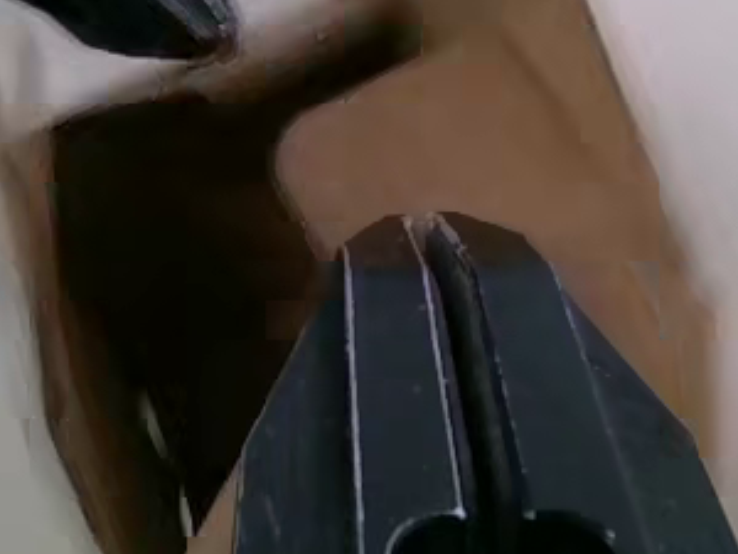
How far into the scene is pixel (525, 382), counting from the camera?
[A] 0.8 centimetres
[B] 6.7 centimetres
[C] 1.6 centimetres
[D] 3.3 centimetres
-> B
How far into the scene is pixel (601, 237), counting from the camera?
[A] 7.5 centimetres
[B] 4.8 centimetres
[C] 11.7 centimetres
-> C
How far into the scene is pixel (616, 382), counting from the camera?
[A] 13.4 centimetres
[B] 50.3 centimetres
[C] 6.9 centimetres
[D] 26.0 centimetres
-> C
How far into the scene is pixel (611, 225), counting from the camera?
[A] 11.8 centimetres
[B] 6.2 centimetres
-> A
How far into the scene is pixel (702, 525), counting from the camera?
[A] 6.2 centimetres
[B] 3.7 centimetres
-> A
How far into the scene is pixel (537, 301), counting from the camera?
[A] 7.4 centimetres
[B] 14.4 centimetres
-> A
